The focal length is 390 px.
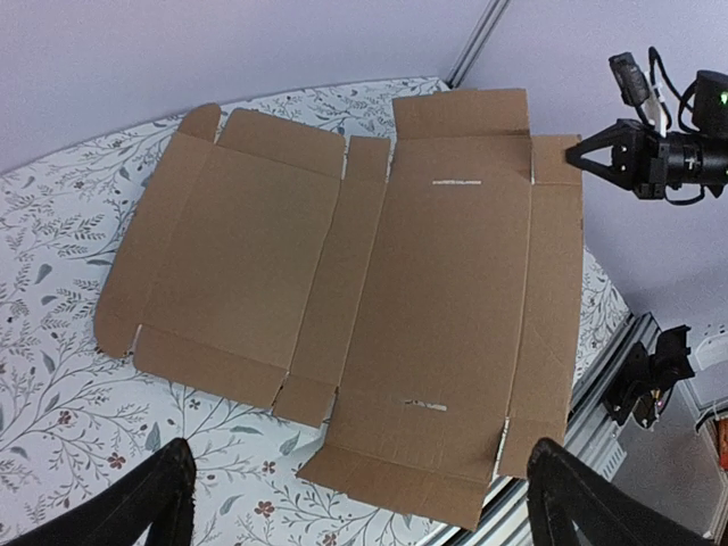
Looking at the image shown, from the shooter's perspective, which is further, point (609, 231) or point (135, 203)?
point (609, 231)

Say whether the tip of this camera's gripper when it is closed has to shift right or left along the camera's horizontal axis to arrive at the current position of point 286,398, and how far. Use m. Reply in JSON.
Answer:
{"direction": "left", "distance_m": 0.079}

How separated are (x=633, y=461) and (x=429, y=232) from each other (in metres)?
0.55

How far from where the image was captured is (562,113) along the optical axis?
2.370ft

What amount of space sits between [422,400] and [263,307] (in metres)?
0.20

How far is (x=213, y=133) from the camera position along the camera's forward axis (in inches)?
18.61

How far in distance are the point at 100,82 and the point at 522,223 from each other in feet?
1.92

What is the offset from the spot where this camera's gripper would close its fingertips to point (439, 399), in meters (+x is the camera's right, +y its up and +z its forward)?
(0.076, -0.075, 0.261)

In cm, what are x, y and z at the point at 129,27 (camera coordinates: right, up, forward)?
(-30.8, 31.8, 38.5)

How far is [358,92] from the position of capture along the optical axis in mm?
729

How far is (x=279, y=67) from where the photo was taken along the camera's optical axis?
61.0 cm

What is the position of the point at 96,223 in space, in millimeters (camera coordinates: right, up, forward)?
(-350, 58, 430)

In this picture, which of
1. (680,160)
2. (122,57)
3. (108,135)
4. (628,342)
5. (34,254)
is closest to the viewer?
(680,160)

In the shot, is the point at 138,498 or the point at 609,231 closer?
the point at 138,498

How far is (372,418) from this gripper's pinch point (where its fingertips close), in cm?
29.7

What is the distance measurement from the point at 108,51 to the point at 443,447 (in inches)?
24.75

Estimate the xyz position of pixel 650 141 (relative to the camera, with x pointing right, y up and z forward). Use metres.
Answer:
(0.292, 0.127, 0.302)

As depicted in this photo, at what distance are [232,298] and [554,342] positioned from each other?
1.106ft

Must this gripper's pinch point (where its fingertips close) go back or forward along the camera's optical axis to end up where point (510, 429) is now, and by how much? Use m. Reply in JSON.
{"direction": "forward", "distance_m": 0.222}

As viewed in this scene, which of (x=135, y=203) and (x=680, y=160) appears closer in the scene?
(x=680, y=160)

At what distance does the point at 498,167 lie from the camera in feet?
1.37

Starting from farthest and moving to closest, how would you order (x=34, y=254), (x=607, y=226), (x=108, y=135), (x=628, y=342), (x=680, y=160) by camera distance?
(x=607, y=226)
(x=628, y=342)
(x=108, y=135)
(x=34, y=254)
(x=680, y=160)

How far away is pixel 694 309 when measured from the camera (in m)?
0.61

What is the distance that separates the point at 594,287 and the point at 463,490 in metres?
0.55

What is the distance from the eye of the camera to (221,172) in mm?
460

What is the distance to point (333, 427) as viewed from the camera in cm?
38.5

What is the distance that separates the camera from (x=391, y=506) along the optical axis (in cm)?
29.3
